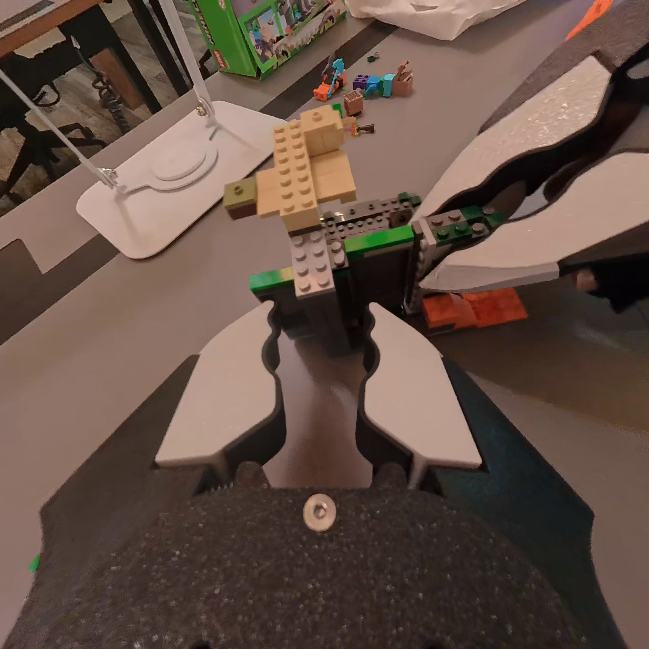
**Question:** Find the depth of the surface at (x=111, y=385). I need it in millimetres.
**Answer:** 206

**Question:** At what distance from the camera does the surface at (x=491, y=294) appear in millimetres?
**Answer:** 175

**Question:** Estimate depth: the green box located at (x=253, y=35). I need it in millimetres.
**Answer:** 335

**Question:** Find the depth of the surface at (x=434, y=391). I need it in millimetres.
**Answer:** 80

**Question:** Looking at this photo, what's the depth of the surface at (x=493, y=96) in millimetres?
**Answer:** 274

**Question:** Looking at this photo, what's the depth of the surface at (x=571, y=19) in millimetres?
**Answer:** 306

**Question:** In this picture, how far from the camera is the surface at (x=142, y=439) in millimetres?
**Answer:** 64

